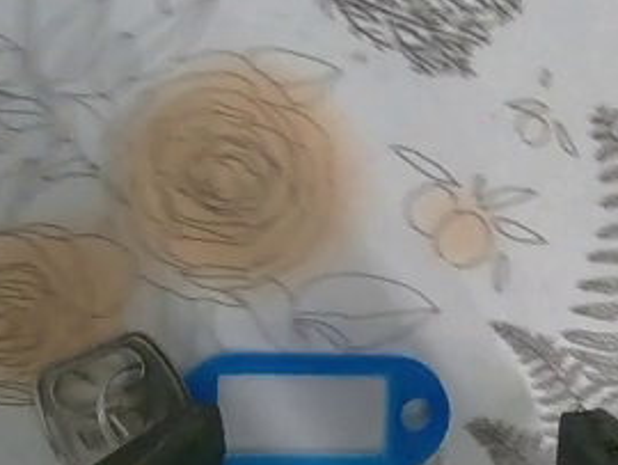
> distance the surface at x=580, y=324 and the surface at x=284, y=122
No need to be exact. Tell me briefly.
7 cm
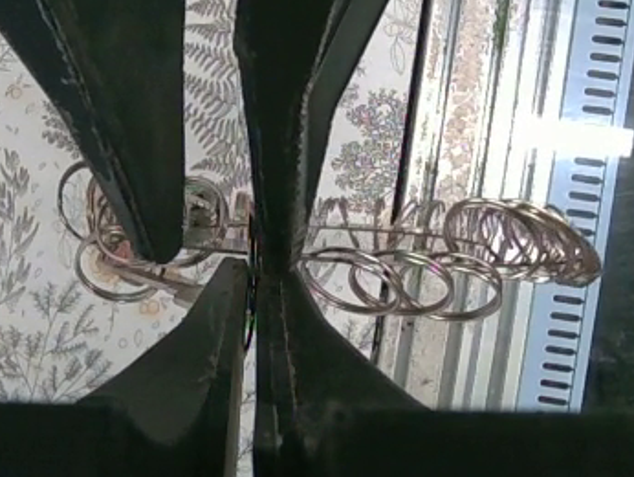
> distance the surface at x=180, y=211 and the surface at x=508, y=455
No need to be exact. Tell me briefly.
11 cm
